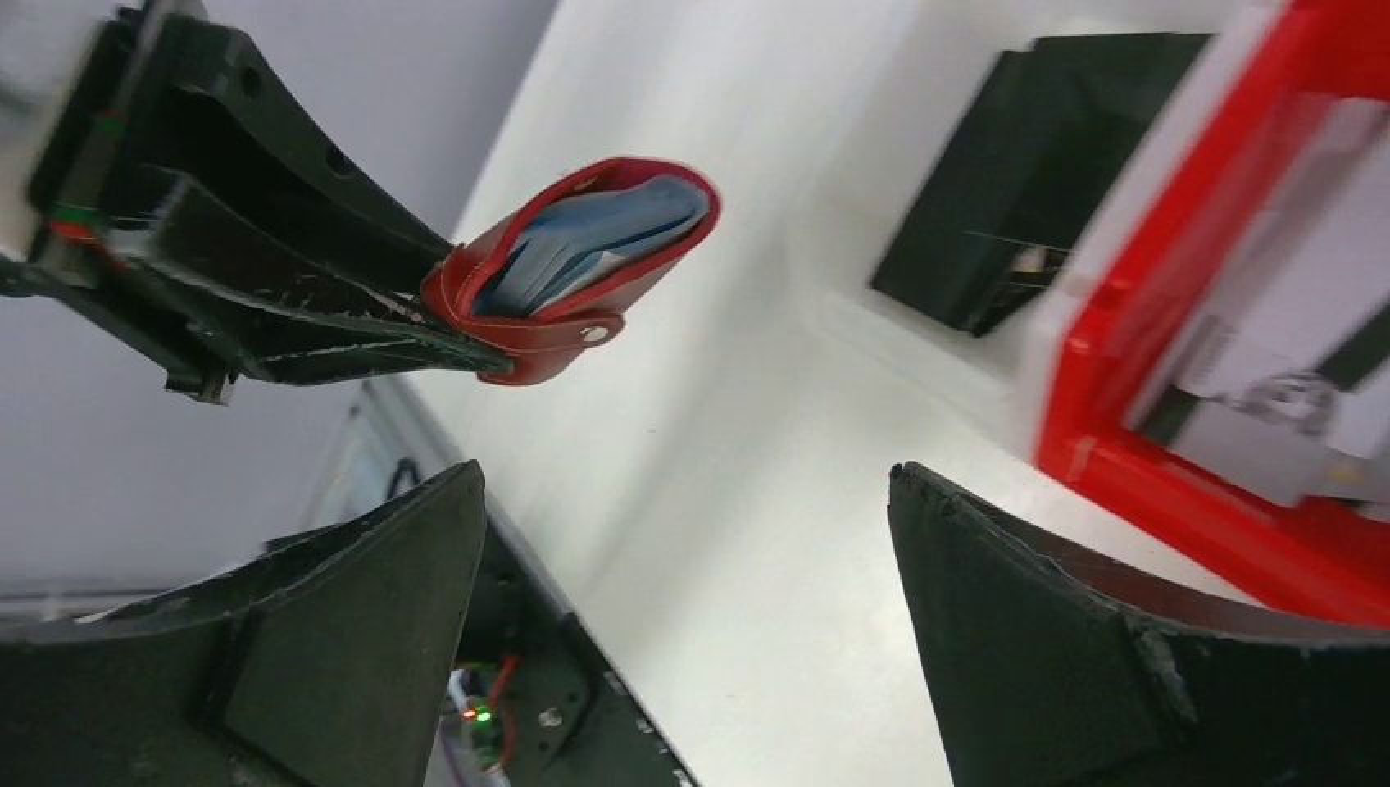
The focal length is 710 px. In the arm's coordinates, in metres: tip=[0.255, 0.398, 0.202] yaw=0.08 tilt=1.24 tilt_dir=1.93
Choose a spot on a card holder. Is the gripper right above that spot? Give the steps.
Card holder: pixel (543, 340)
Going straight down, the gripper lands at: (976, 523)
Offset right in the picture ≈ -0.079 m
Offset up in the picture ≈ 0.053 m
Picture right, in the arm's axes = (cos(yaw), sin(yaw)) = (cos(0.08), sin(0.08)) = (0.997, 0.080)
Picture up, in the arm's axes = (-sin(yaw), cos(yaw)) = (-0.080, 0.997)
Move = offset right × picture right + offset up × picture up = -0.079 × (0.997, 0.080) + 0.053 × (-0.080, 0.997) = (-0.083, 0.047) m
New position = tip + move = (0.255, 0.398) + (-0.083, 0.047) = (0.172, 0.445) m
Length of the move = √((-0.083)² + 0.047²) = 0.095 m
Lined up (within 0.02 m)? 0.095 ≥ 0.02, so no
